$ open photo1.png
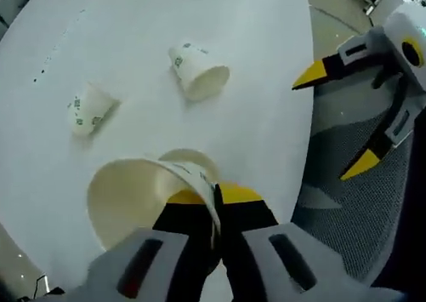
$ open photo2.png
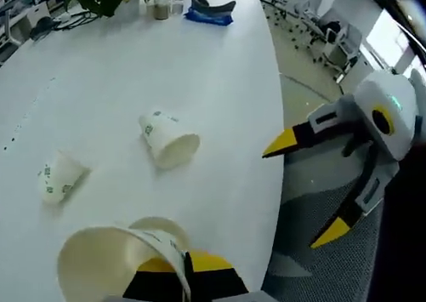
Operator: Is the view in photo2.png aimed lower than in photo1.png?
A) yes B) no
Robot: B
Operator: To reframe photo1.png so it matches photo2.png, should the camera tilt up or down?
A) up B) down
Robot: A
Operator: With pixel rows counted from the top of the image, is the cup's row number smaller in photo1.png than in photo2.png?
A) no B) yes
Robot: B
